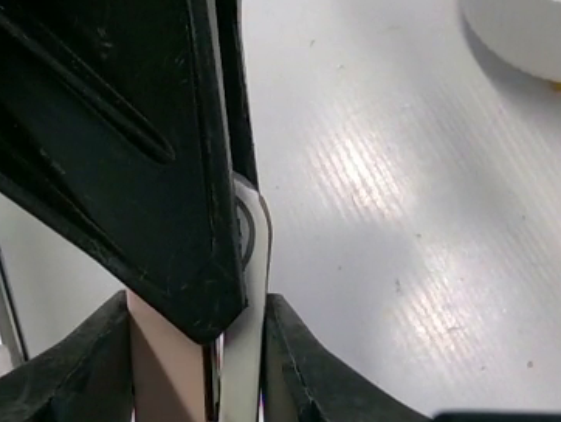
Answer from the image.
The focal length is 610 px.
Straight-line distance, the white dish @ (x=536, y=16) to pixel (x=474, y=55): 9 centimeters.
The estimated distance from pixel (x=219, y=382) to pixel (x=141, y=284) is 3 centimeters.
The scene depth at pixel (x=141, y=284) is 11 centimeters.
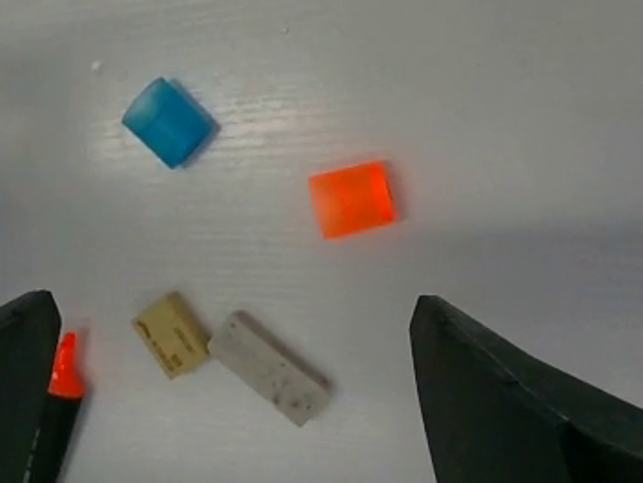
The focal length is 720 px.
Straight-line distance, the blue square @ (x=172, y=121) to the tan block @ (x=172, y=332): 9 centimeters.
The estimated distance from the orange square @ (x=352, y=199) to the grey block @ (x=270, y=369) is 8 centimeters.
The scene depth at pixel (x=243, y=308) is 31 centimeters.
